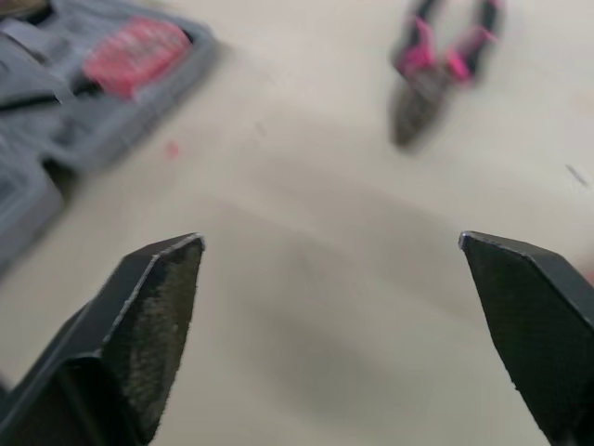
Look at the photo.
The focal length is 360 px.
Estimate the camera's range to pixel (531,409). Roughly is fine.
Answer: 7 centimetres
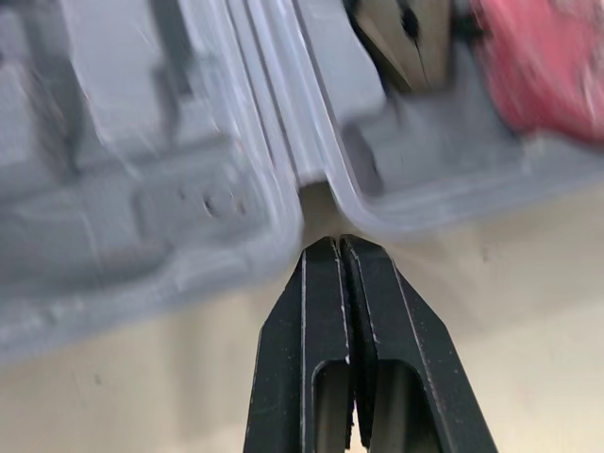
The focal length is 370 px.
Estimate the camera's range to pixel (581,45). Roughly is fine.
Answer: 9 centimetres
